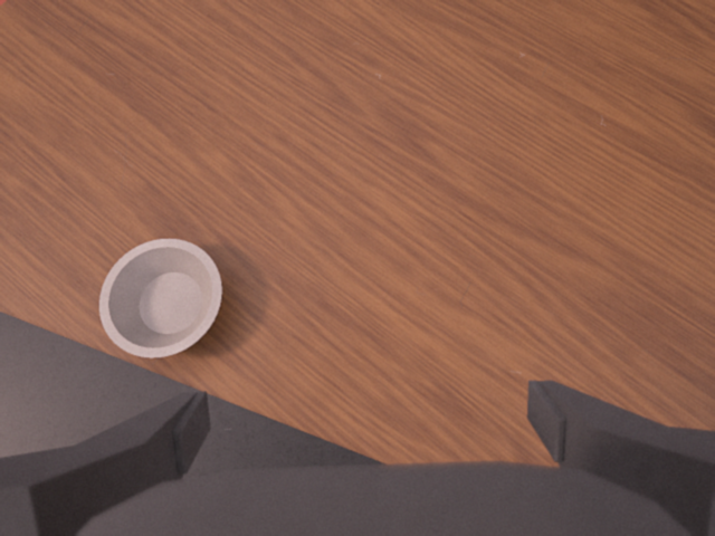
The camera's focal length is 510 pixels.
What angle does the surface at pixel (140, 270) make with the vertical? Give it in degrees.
Approximately 36°

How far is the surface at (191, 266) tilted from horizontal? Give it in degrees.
Approximately 53°

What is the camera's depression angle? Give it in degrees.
Approximately 72°

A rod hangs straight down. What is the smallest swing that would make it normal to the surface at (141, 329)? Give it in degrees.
Approximately 51°

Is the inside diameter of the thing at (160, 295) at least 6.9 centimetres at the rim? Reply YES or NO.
NO

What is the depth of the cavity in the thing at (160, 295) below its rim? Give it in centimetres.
Approximately 1.2 centimetres

